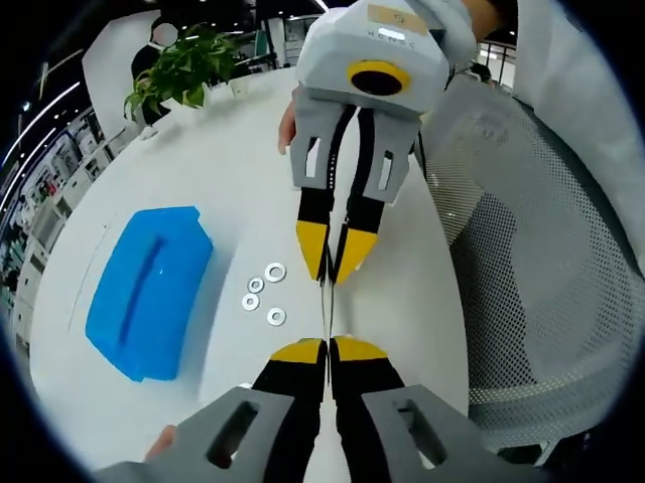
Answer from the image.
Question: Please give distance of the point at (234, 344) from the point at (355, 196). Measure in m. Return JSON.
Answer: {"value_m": 0.149}

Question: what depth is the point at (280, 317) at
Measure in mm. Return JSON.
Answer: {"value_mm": 163}

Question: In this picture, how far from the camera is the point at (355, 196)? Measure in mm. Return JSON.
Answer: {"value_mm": 137}

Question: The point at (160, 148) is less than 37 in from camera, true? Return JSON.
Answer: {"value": true}

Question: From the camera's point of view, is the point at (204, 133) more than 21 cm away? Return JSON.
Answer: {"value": true}

